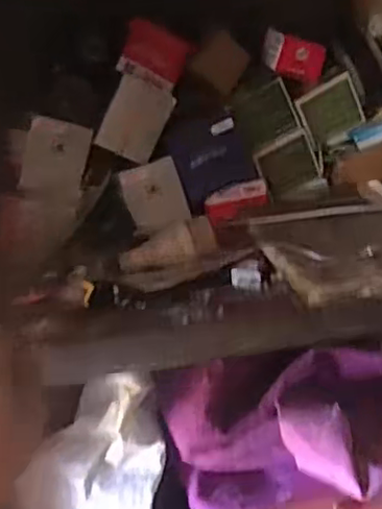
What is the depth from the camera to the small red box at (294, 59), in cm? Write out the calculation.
Opposite edges: (263, 48), (323, 67)
Actual size parallel to the image plane ≈ 8.5 cm
Size in pixels = √((323 - 263)² + (67 - 48)²) = 63 px
Focal length ≈ 670 px
Depth = focal length × actual size / size in pixels = 670 × 8.5 / 63 = 90.4 cm
